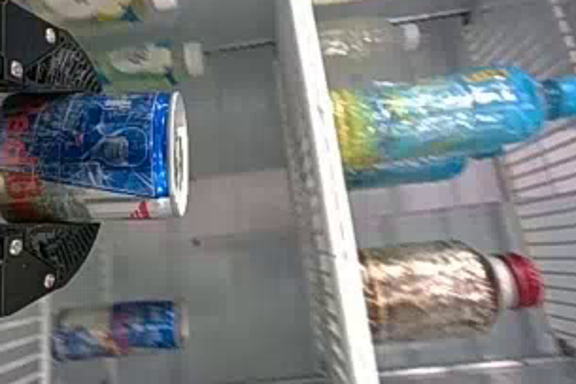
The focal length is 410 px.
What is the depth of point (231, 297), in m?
0.56
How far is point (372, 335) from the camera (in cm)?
27.1
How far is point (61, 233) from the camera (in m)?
0.15
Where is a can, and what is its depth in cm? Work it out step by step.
Pixel: (121, 330)
Edge pixels: (51, 338), (188, 320)
Size in the image = √((188 − 51)² + (338 − 320)²) = 138 px
True size ≈ 13.8 cm
Distance = focal length × true size / size in the image = 410 × 13.8 / 138 = 41.0 cm
